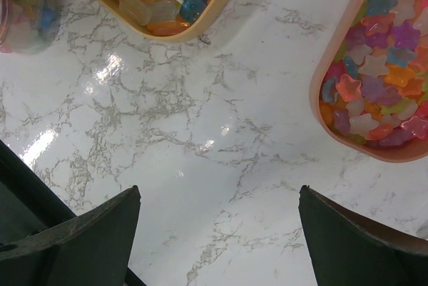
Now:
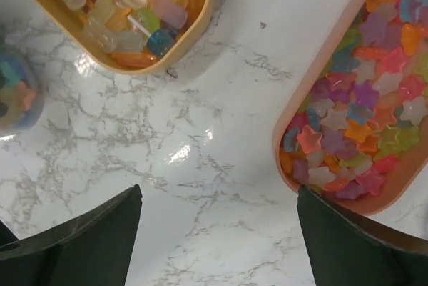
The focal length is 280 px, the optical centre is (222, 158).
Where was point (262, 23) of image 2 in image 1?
out of view
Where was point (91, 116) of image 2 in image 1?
[132, 92]
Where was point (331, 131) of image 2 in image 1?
[370, 79]
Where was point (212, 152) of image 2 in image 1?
[249, 115]
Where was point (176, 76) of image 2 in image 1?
[209, 42]
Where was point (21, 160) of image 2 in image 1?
[73, 140]
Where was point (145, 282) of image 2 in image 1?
[194, 248]
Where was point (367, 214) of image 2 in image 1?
[415, 158]
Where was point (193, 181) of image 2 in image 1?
[233, 145]
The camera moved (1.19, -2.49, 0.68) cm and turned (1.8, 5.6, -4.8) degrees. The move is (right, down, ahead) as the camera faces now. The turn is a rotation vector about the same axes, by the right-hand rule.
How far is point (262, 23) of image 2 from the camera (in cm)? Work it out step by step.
Same point in image 1: out of view, so can't triangulate
Depth ≈ 21.7 cm
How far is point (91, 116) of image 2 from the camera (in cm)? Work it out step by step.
Same point in image 1: (132, 92)
Lens distortion: small
With the camera's turn undone = (132, 92) rotated by (-1.8, -5.6, 4.8) degrees = (107, 90)
Parallax in y = 90 - 116 = -26 px
Pixels from centre = 90 - 158 = -68 px
Depth = (focal length * move down - pixels from centre * move ahead) / parallax = (280 * (-2.49) - (-68) * 0.68) / (-26) = (-697.2 - (-46.24)) / (-26) = -650.96 / (-26) = 25.0 cm
